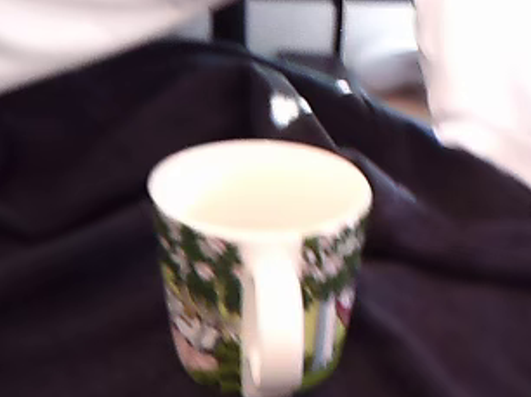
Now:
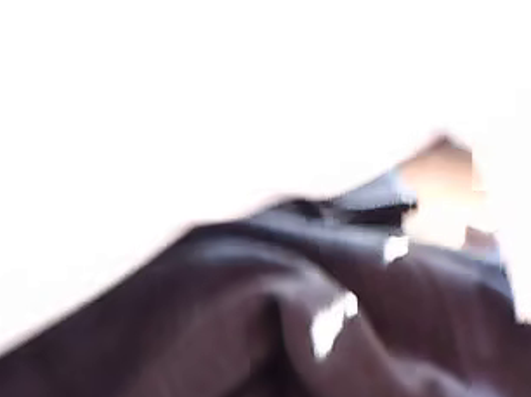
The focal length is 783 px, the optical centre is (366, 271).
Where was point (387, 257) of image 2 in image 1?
[341, 91]
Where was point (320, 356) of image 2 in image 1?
[275, 124]
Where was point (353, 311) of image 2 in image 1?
[307, 110]
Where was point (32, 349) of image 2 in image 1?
[57, 98]
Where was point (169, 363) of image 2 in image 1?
[160, 112]
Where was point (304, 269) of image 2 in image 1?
[274, 73]
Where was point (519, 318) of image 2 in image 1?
[434, 143]
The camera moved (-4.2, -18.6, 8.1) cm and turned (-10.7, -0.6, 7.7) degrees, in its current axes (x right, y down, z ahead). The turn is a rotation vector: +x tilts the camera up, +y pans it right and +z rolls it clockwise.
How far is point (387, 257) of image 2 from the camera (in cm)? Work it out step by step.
Match in image 1: (341, 91)
Lens distortion: small
Without the rotation = (341, 91) rotated by (10.7, 0.6, -7.7) degrees = (312, -66)
Disparity in y = -66 − 257 = -323 px
Pixels from centre = -66 − 271 = -337 px
Depth = (focal length × move down − pixels from centre × move ahead) ÷ disparity = (783 × (-18.6) − (-337) × 8.1) ÷ (-323) = (-14563.8 − (-2729.7)) ÷ (-323) = -11834.1 ÷ (-323) = 36.6 cm
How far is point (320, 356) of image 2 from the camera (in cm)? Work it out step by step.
Match in image 1: (275, 124)
Lens distortion: small
Without the rotation = (275, 124) rotated by (10.7, 0.6, -7.7) degrees = (249, -20)
Disparity in y = -20 − 356 = -376 px
Pixels from centre = -20 − 271 = -291 px
Depth = (focal length × move down − pixels from centre × move ahead) ÷ disparity = (783 × (-18.6) − (-291) × 8.1) ÷ (-376) = (-14563.8 − (-2357.1)) ÷ (-376) = -12206.7 ÷ (-376) = 32.5 cm
